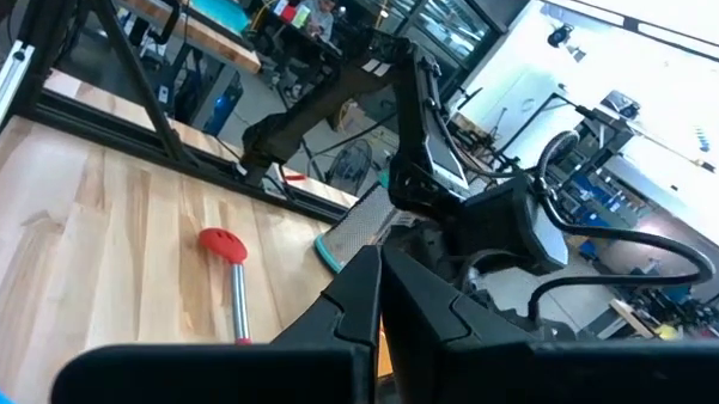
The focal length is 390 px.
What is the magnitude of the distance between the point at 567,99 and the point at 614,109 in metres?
0.608

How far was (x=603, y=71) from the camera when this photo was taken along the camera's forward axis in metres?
4.395

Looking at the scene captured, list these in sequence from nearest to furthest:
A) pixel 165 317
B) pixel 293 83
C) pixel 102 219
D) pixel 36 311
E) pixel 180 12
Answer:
pixel 36 311, pixel 165 317, pixel 102 219, pixel 180 12, pixel 293 83

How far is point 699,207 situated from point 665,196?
0.287 meters

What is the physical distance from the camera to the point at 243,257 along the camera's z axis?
21.74 inches

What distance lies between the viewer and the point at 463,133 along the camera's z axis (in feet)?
14.834

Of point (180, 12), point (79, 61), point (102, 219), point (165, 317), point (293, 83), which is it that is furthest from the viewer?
point (293, 83)

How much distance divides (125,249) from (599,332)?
325.6cm

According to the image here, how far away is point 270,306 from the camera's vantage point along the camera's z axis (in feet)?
1.833

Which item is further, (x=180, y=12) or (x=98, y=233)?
(x=180, y=12)

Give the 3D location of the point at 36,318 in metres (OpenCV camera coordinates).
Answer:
(-0.299, 0.108, 0.352)

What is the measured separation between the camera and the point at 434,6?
15.681 feet

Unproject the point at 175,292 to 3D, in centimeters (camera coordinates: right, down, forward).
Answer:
(-22.6, 11.1, 47.3)

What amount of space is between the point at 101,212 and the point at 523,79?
16.523 feet

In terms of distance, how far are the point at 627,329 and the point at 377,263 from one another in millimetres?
3394

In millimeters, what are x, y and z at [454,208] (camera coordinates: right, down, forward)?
(82, 6, 341)

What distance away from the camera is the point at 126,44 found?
0.535 meters

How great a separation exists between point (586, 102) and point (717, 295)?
7.464ft

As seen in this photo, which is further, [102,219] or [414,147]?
[102,219]

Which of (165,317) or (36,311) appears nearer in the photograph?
(36,311)

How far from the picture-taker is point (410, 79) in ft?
1.470

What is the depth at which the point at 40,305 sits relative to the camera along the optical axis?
36.2 cm

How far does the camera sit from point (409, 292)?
77mm
